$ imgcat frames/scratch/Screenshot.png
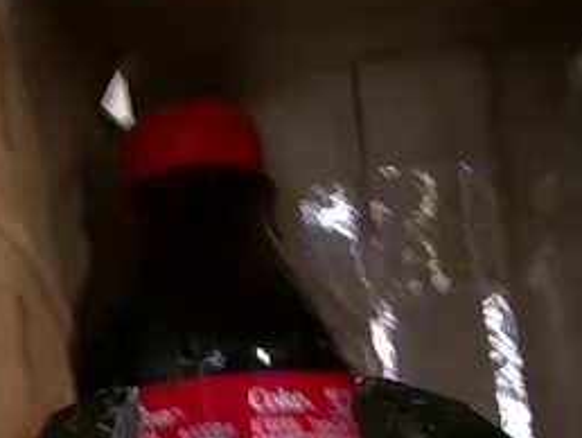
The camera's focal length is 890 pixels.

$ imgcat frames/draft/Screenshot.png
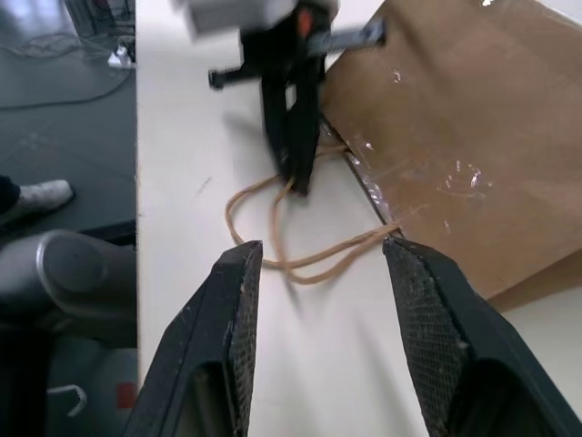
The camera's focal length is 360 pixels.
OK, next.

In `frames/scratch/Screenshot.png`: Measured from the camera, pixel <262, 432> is 98 millimetres away.
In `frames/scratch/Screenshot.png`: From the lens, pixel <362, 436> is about 101 millimetres away.
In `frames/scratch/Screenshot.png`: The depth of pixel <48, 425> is 88 millimetres.
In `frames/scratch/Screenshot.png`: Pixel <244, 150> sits 125 millimetres from the camera.
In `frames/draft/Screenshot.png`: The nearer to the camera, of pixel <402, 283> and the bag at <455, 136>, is pixel <402, 283>.
